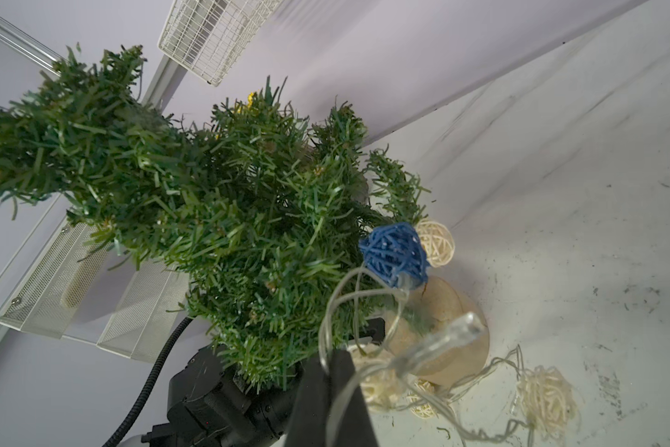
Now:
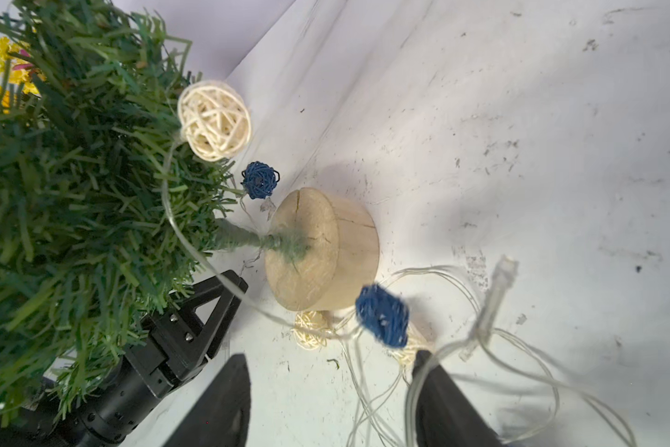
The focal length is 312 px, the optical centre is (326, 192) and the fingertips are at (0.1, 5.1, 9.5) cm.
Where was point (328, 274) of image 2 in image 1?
[448, 354]
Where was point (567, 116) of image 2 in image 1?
out of view
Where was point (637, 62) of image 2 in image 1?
out of view
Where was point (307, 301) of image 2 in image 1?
[427, 370]
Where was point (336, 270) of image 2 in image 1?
[456, 353]
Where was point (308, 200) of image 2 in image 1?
[436, 288]
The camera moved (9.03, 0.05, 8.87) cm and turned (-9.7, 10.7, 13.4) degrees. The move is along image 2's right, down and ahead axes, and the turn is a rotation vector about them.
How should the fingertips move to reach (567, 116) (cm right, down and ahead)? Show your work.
In image 1: out of view, so can't triangulate
Depth by eye ≈ 18.6 cm
Right of the camera ≈ 14.4 cm
Down from the camera ≈ -4.2 cm
Offset = (right, down, depth) − fingertips = (14.4, -4.2, 18.6) − (0.1, 5.1, 9.5) = (14.3, -9.3, 9.1) cm
Between the fingers? no
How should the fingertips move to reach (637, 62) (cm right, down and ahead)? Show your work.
In image 1: out of view, so can't triangulate
Depth by eye ≈ 16.8 cm
Right of the camera ≈ 16.8 cm
Down from the camera ≈ -6.5 cm
Offset = (right, down, depth) − fingertips = (16.8, -6.5, 16.8) − (0.1, 5.1, 9.5) = (16.7, -11.6, 7.3) cm
Between the fingers? no
